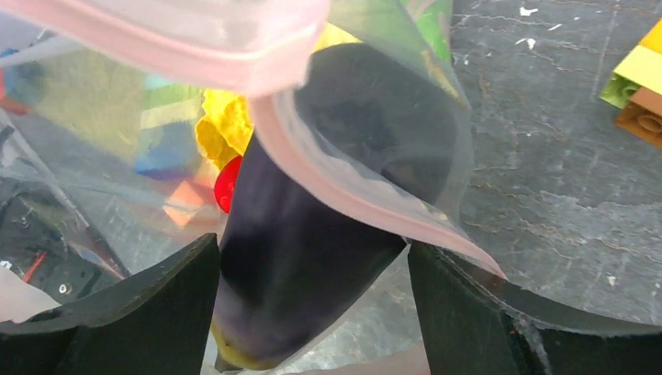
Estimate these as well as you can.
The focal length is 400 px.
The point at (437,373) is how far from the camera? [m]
about 0.115 meters
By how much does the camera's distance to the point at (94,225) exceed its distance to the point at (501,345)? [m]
about 0.302 meters
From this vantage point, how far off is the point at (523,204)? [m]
about 0.250 meters
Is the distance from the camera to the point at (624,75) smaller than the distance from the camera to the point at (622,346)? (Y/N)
N
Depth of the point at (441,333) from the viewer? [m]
about 0.111 meters
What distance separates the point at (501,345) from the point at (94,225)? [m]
about 0.401 meters
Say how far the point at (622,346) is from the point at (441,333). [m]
about 0.069 meters
